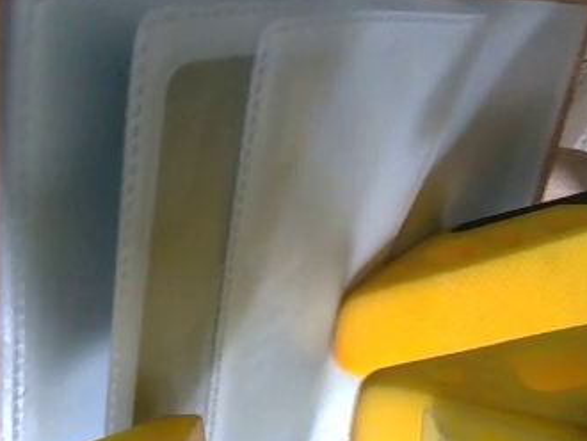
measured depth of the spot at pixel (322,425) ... 15.6 cm
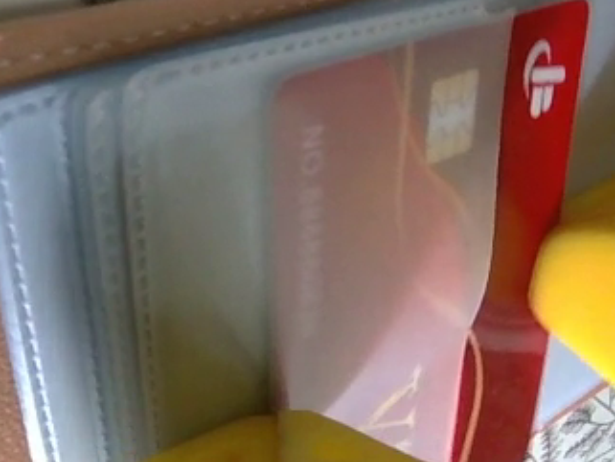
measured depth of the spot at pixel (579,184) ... 13.2 cm
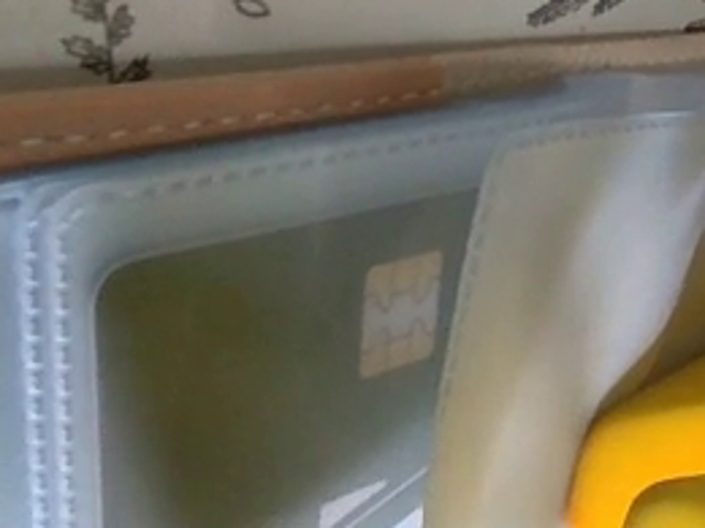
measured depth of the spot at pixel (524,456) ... 12.4 cm
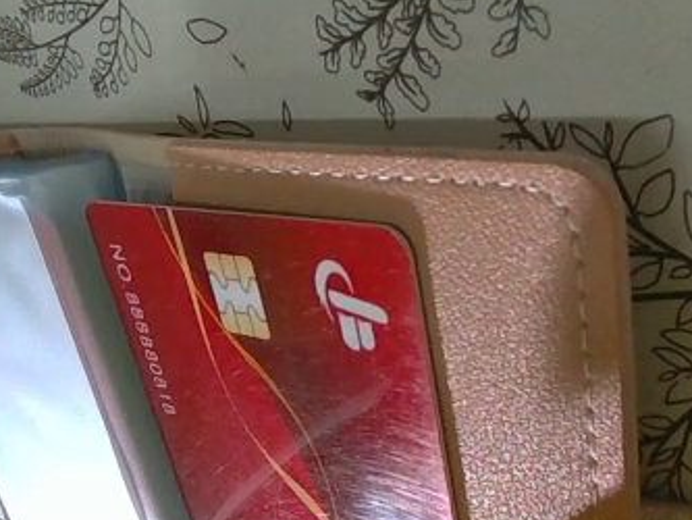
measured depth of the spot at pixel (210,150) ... 10.0 cm
